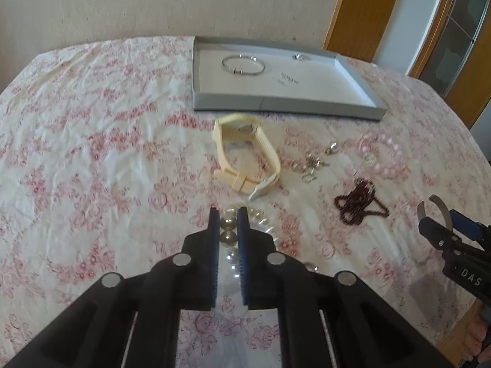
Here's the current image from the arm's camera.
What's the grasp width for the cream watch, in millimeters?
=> 56
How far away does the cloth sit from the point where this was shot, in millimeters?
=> 197
